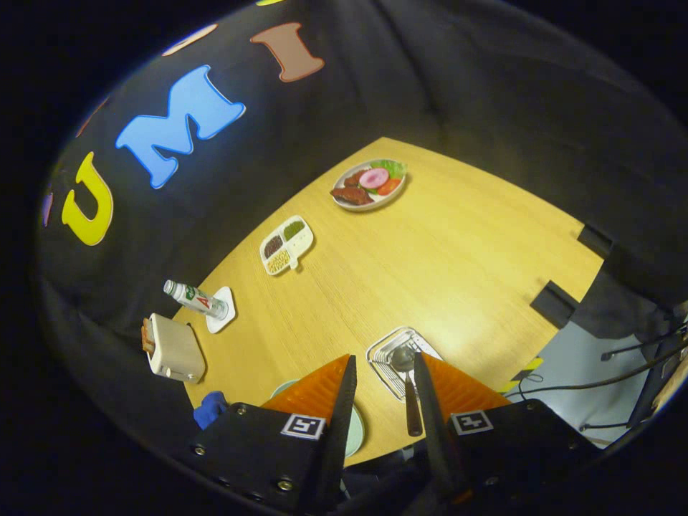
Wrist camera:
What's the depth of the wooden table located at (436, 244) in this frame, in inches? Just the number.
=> 17.5
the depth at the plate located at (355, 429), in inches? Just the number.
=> 11.0
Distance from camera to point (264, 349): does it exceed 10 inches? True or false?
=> true
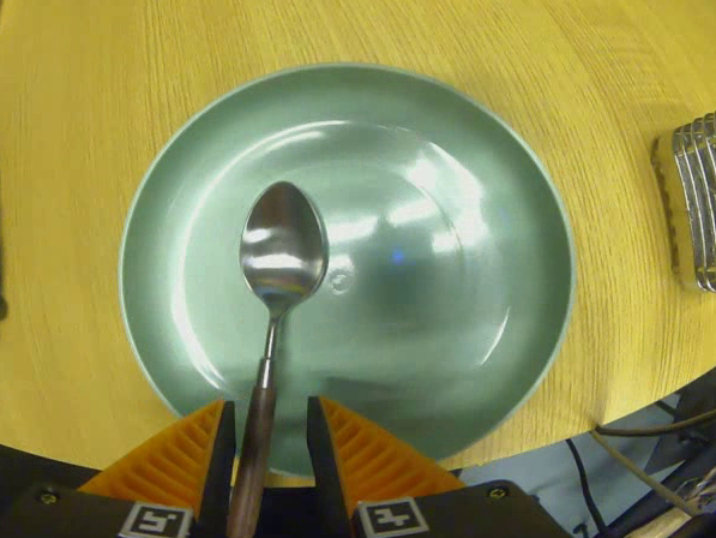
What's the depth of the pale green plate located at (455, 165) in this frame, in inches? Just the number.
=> 6.7
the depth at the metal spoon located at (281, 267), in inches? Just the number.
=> 6.7
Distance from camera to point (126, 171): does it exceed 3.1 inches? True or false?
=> true
